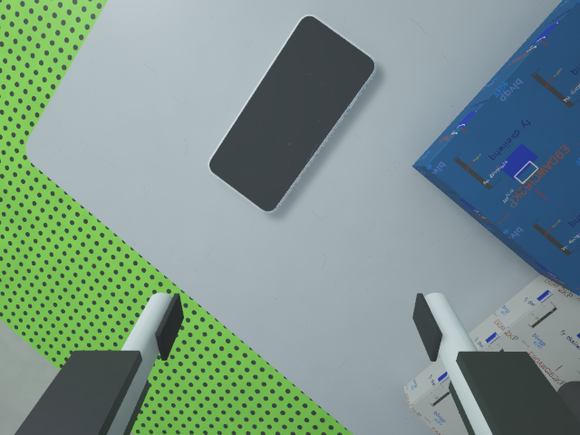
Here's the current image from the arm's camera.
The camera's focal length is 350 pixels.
distance from camera to the book @ (509, 328): 28 centimetres
pixel (469, 199) camera depth: 25 centimetres
pixel (200, 294) observed depth: 35 centimetres
